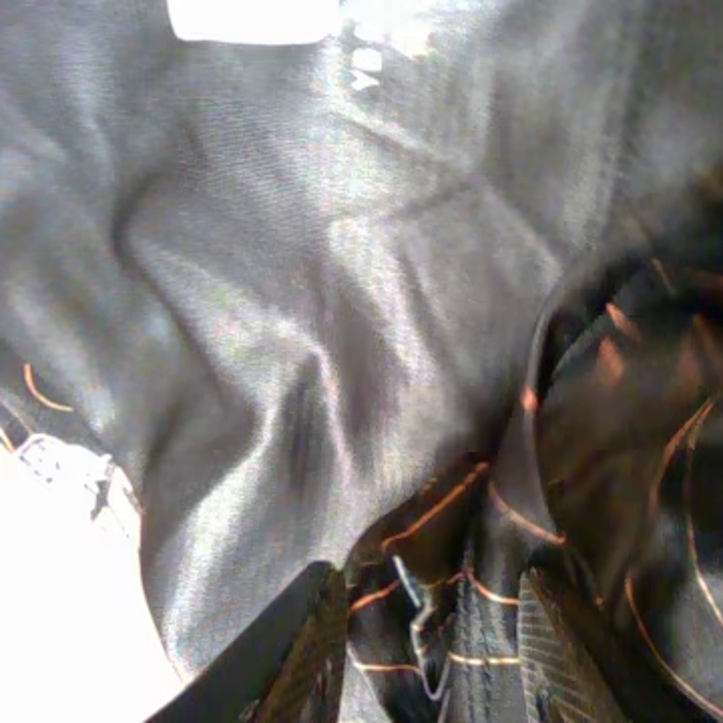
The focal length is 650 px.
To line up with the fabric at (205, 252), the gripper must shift left.
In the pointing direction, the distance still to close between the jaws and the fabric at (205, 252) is 5.5 cm.
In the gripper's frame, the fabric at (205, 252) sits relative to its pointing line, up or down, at 3.6 cm up.
